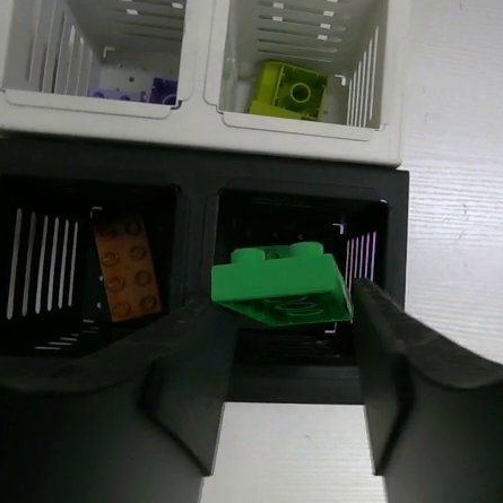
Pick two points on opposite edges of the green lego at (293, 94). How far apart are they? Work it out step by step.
Actual span ~ 4.5 cm
Endpoints: (256, 85), (323, 102)
Span in the image = sqrt((323 - 256)**2 + (102 - 85)**2) = 69 px
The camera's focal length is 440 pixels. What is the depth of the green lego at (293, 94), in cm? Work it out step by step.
Depth = focal length * actual span / span in the image = 440 * 4.5 / 69 = 28.7 cm
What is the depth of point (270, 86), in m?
0.29
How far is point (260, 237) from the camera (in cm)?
29.5
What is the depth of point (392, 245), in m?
0.20
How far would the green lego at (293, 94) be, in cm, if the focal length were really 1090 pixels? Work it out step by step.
Depth = focal length * actual span / span in the image = 1090 * 4.5 / 69 = 71.1 cm
